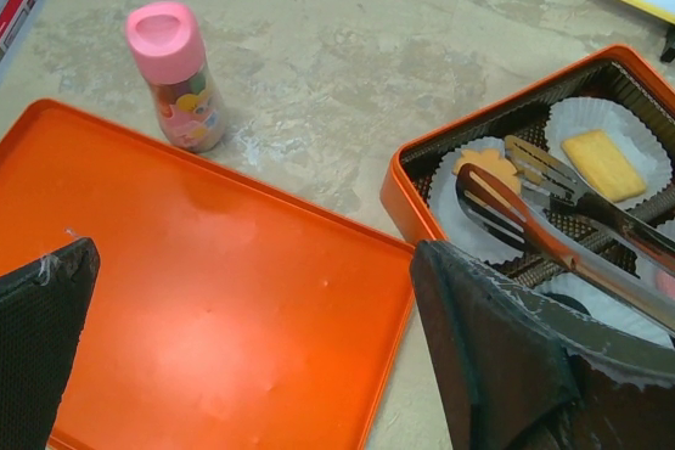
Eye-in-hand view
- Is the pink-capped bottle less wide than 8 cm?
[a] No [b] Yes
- [b] Yes
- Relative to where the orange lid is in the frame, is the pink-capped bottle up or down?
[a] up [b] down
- [a] up
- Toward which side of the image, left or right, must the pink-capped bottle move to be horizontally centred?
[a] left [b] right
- [b] right
